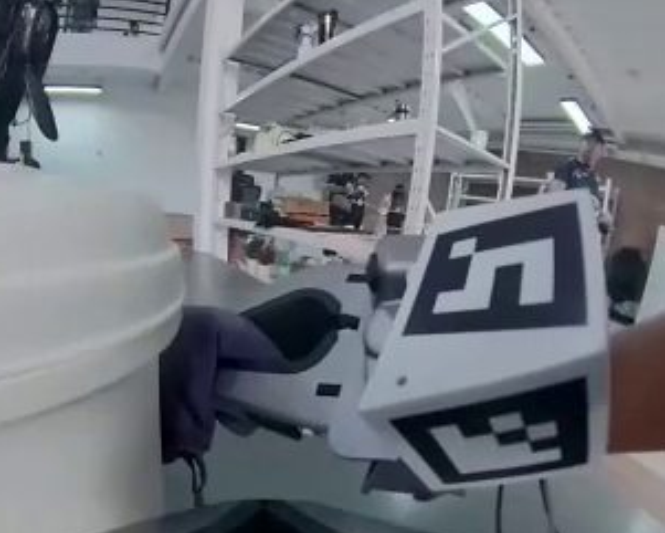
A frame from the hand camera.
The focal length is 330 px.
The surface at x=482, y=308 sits 0.3 feet from the camera.
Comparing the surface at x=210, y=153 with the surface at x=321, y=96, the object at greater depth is the surface at x=210, y=153.
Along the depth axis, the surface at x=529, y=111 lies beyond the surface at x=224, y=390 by 16.0 feet.
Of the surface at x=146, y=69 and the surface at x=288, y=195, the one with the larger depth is the surface at x=146, y=69.
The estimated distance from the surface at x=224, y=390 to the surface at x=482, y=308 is 0.4 feet.
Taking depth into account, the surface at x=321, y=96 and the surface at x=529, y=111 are 14.9 feet apart.
